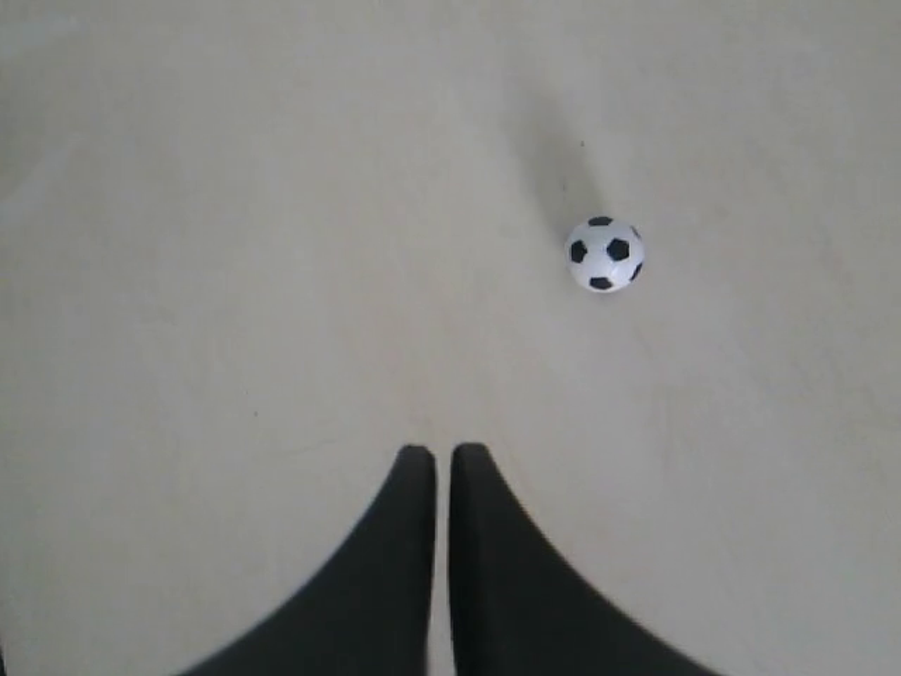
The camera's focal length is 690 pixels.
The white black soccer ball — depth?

0.307 m

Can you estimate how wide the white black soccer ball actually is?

0.034 m

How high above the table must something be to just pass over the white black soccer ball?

0.042 m

